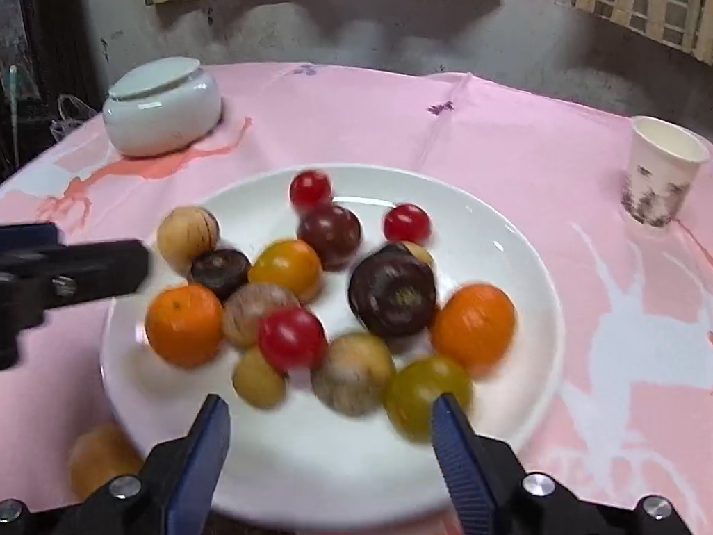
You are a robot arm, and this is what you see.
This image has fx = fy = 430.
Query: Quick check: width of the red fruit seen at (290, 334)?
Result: About 3.1 cm.
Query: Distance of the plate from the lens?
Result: The plate sits about 18.8 cm away.
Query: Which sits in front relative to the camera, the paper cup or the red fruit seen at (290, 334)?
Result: The red fruit is closer to the camera.
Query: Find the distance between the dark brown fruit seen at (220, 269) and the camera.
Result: Its depth is about 25.2 cm.
